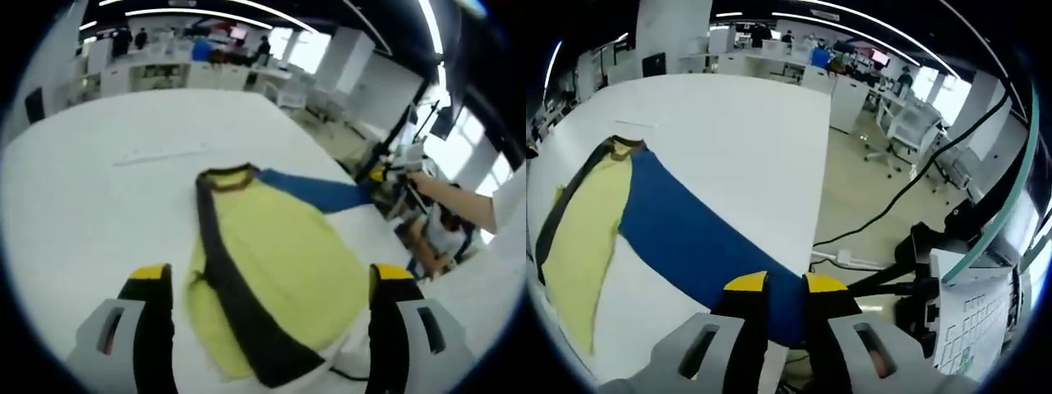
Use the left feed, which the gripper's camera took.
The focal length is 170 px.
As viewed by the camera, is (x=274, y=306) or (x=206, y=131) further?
(x=206, y=131)

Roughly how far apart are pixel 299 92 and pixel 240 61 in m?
0.936

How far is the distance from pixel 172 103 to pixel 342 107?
124.59 inches

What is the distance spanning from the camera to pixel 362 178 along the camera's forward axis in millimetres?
776

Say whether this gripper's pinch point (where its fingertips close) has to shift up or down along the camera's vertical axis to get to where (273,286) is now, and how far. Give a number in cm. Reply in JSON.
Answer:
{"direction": "down", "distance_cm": 10.7}

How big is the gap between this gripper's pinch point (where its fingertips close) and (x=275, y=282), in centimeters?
17.8

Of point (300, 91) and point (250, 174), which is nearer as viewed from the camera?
point (250, 174)

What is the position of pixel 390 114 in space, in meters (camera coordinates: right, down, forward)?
(2.983, -1.935, 3.215)

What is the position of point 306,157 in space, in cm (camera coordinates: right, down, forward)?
(12.8, -12.3, 59.5)

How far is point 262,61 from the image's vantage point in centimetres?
270.8

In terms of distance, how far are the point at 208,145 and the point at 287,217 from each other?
0.295m

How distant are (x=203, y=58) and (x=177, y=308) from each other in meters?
2.446

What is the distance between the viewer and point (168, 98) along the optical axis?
2.009 feet

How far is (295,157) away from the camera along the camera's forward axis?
1.877 feet

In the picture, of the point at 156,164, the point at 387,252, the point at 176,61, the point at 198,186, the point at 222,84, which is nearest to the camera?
the point at 198,186

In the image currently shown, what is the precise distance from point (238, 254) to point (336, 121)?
3487mm

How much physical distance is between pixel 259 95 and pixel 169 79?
10.707 ft

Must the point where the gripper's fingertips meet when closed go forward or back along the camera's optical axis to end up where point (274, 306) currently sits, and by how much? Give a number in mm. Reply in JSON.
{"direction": "forward", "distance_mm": 115}

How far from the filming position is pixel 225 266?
246 mm

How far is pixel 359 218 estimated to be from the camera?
46.8 centimetres

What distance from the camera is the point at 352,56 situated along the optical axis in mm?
2687

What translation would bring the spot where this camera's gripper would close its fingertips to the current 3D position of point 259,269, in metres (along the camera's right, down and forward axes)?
(-0.014, 0.079, 0.155)

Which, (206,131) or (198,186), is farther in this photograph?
(206,131)

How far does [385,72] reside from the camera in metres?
2.902

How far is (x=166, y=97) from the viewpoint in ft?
2.020

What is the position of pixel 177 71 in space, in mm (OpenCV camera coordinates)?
(-2102, -2778, 2868)

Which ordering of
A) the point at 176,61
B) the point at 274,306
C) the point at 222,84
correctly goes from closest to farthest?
the point at 274,306 < the point at 176,61 < the point at 222,84
